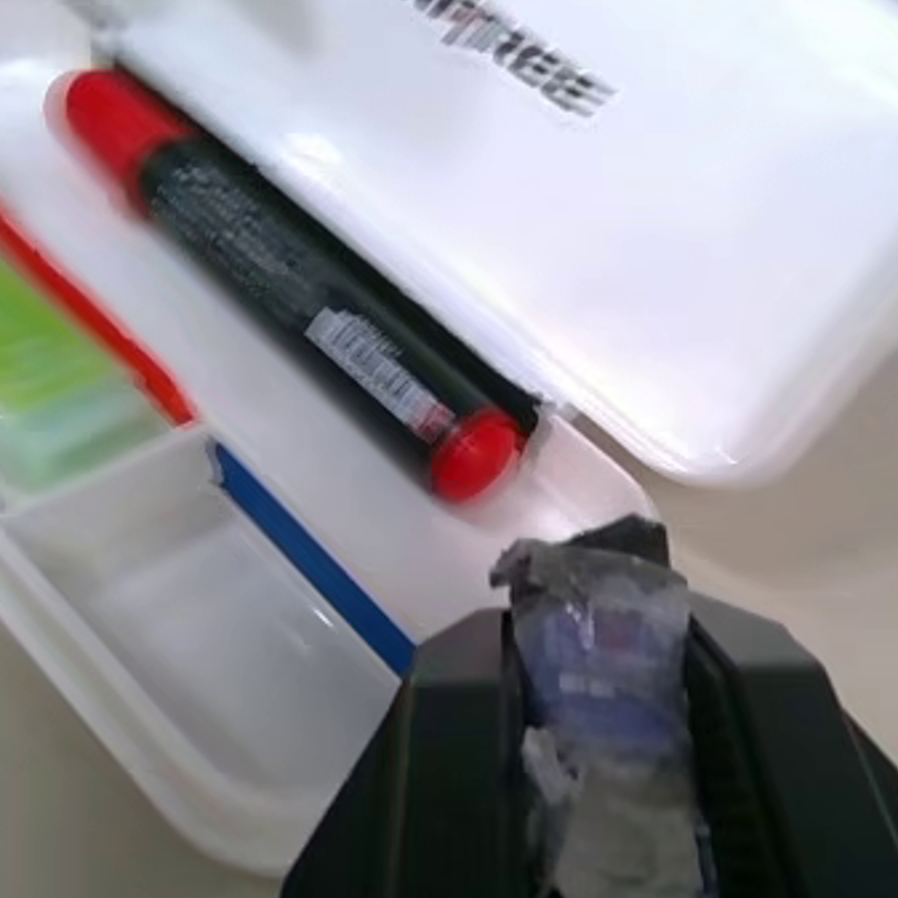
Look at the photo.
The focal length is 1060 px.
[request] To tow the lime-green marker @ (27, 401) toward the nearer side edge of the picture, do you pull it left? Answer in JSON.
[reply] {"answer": "yes"}
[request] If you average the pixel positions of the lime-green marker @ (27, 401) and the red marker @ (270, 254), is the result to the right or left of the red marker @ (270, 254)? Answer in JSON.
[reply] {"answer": "left"}
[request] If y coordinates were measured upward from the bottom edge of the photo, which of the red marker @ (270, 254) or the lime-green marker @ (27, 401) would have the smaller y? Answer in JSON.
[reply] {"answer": "the lime-green marker"}
